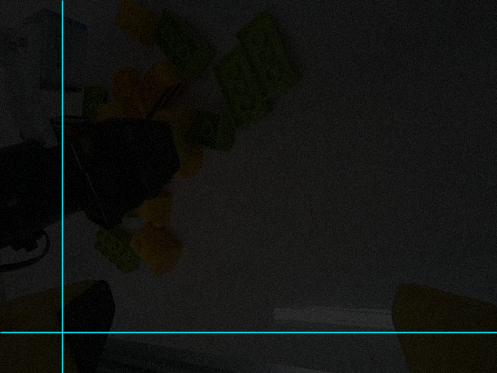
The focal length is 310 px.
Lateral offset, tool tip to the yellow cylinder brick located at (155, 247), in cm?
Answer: left 9.4 cm
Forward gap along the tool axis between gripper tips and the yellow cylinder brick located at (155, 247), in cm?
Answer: approximately 17.3 cm
